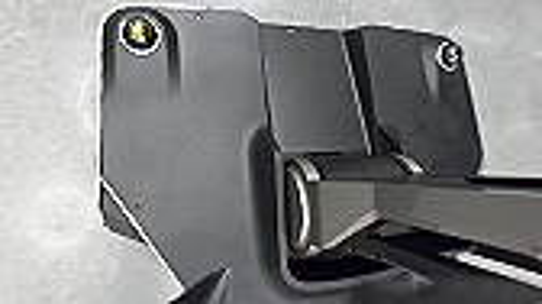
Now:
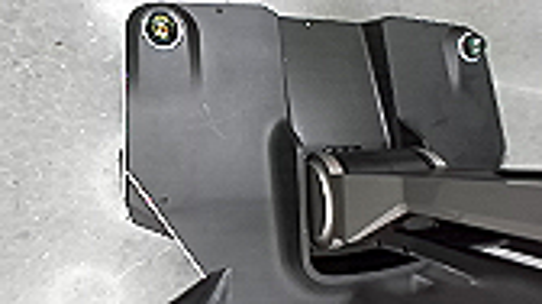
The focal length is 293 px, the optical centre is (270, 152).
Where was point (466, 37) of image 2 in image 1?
[443, 46]
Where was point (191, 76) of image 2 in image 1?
[170, 81]
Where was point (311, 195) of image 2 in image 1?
[288, 202]
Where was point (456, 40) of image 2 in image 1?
[434, 50]
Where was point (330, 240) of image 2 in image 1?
[307, 247]
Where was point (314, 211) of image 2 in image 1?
[292, 218]
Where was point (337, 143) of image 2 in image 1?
[317, 150]
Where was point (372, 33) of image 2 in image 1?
[353, 41]
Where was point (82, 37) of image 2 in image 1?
[61, 39]
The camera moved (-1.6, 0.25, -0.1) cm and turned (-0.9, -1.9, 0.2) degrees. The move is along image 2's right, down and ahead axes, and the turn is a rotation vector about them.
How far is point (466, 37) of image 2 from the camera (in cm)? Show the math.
In image 1: (443, 46)
Lens distortion: small
With the camera's turn undone = (443, 46) rotated by (0.9, 1.9, -0.2) degrees = (457, 38)
Disparity in x = 457 - 466 = -9 px, too small to triangulate
Depth by eye ≈ 55.0 cm
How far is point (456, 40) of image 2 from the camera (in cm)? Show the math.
In image 1: (434, 50)
Lens distortion: small
With the camera's turn undone = (434, 50) rotated by (0.9, 1.9, -0.2) degrees = (448, 42)
Disparity in x = 448 - 456 = -8 px, too small to triangulate
Depth by eye ≈ 55.2 cm
